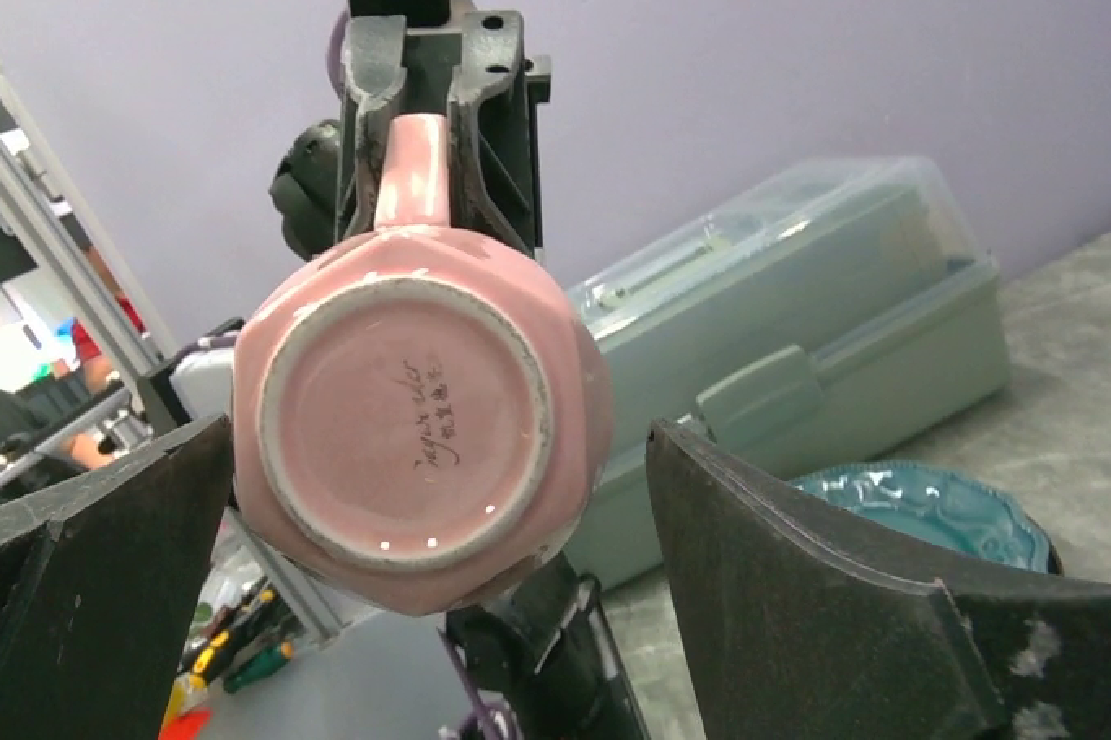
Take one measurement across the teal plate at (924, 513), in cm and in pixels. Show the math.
Physical size ≈ 14.9 cm
Edges: (826, 468), (1052, 543)
Size in the image = √((1052 - 826)² + (543 - 468)²) = 238 px
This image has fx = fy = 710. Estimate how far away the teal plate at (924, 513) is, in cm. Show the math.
Distance = focal length · physical size / size in the image = 710 · 14.9 / 238 = 44.4 cm
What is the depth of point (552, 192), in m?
0.725
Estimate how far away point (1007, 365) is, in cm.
56.5
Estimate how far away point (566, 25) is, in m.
0.683
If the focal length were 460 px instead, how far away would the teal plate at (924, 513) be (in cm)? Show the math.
Distance = focal length · physical size / size in the image = 460 · 14.9 / 238 = 28.8 cm
